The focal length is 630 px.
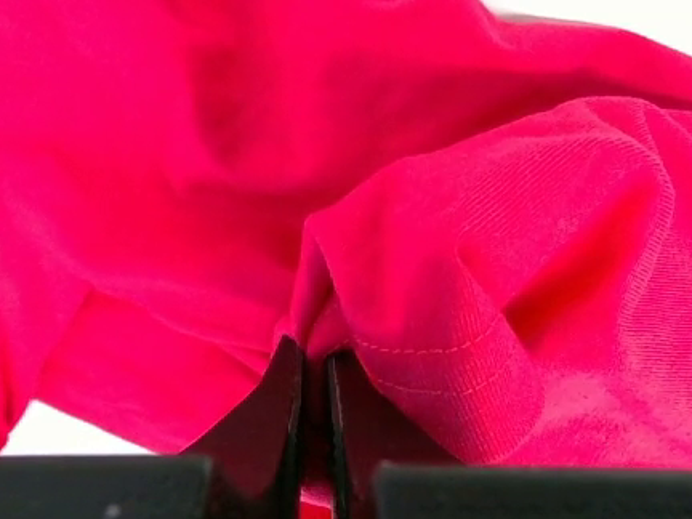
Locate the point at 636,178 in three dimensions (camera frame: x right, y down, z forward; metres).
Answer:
(0.058, -0.016, 0.127)

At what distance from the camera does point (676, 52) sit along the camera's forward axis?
0.485 feet

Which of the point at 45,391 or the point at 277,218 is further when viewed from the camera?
the point at 45,391

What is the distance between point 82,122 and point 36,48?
23mm

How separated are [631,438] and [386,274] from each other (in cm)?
8.3

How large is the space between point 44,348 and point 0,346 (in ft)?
0.053

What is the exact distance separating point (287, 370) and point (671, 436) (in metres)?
0.104

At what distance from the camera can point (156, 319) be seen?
8.06 inches

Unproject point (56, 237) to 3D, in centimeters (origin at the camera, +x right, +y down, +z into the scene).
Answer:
(-9.0, -0.7, 19.2)

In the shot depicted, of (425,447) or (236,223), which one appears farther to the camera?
(236,223)

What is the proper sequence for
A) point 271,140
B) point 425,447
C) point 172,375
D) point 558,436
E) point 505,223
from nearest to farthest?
point 425,447 → point 505,223 → point 558,436 → point 271,140 → point 172,375

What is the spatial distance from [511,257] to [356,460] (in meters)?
0.060

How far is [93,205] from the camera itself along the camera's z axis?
18.9cm

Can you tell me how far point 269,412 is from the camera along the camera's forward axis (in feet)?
0.312

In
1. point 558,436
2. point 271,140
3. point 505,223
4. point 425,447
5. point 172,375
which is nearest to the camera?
point 425,447

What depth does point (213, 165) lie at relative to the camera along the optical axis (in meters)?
0.177

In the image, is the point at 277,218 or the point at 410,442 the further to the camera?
the point at 277,218

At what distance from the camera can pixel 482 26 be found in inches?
5.96

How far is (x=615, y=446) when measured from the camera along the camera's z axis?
15.6cm

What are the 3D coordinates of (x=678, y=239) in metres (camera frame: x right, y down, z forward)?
(0.077, -0.005, 0.148)

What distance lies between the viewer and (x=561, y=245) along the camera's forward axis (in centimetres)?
12.7

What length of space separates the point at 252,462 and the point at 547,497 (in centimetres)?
5.0

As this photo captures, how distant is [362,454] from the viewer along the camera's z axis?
0.079m
